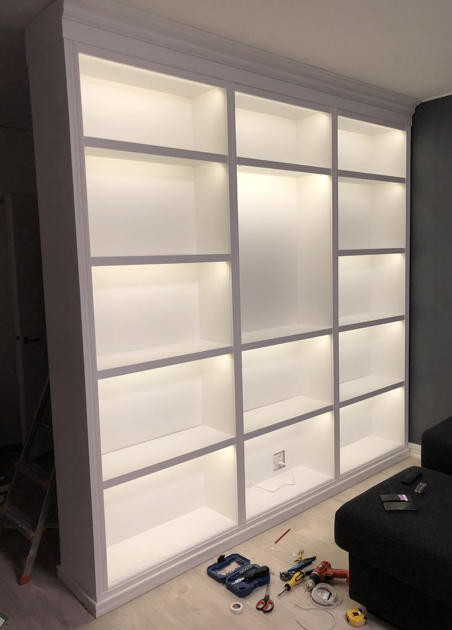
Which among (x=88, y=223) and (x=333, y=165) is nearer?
(x=88, y=223)

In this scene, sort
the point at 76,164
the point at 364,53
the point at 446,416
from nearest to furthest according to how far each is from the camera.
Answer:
the point at 76,164 → the point at 364,53 → the point at 446,416

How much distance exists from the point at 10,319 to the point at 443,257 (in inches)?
133

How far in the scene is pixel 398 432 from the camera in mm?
3926

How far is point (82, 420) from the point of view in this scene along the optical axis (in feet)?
7.34

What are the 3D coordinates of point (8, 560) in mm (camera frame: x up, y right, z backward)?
(-1281, -1136, -2703)

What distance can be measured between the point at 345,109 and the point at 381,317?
1.41m

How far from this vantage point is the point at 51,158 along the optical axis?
223 centimetres

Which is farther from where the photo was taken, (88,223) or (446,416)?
(446,416)

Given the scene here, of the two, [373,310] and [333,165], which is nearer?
[333,165]

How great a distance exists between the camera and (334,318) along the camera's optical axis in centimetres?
323

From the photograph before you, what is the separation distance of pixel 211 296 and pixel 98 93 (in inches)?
44.7

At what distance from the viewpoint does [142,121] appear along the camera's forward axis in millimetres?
2596

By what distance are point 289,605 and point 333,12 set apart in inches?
102

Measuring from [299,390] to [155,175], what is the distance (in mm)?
1721

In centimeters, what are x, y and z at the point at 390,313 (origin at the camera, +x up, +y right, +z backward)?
(1, 121, -379)

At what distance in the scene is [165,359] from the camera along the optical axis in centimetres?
243

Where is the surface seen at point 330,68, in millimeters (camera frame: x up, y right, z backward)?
(1381, 585, -2893)

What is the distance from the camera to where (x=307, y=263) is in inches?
131

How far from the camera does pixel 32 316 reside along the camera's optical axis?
13.3 ft

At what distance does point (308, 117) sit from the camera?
3178mm

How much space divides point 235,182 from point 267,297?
0.84m

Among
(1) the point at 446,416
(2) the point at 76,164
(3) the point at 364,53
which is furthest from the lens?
(1) the point at 446,416
